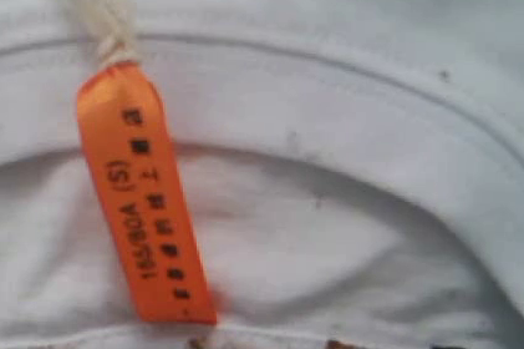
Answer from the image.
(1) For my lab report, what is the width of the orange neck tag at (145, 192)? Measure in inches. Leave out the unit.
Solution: 0.5
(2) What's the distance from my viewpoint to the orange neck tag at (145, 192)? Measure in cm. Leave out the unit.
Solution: 9.4
